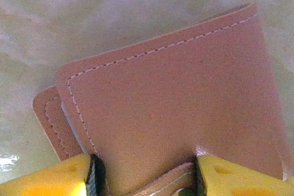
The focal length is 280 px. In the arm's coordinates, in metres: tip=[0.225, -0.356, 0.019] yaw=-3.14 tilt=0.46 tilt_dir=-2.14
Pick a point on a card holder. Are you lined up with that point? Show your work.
Card holder: at (179, 102)
Going straight down, the gripper lands at: (147, 153)
Offset right in the image ≈ 0.008 m
Offset up in the image ≈ 0.019 m
Image right, in the arm's axes = (cos(yaw), sin(yaw)) = (cos(-3.14), sin(-3.14)) = (-1.000, -0.002)
Image up, in the arm's axes = (-sin(yaw), cos(yaw)) = (0.002, -1.000)
Move = offset right * image right + offset up * image up = 0.008 * (-1.000, -0.002) + 0.019 * (0.002, -1.000) = (-0.008, -0.019) m
Goal = tip + move = (0.225, -0.356) + (-0.008, -0.019) = (0.217, -0.375) m
Distance to move = sqrt((-0.008)^2 + (-0.019)^2) = 0.021 m
Lined up (within 0.02 m)? 0.021 >= 0.02, so no
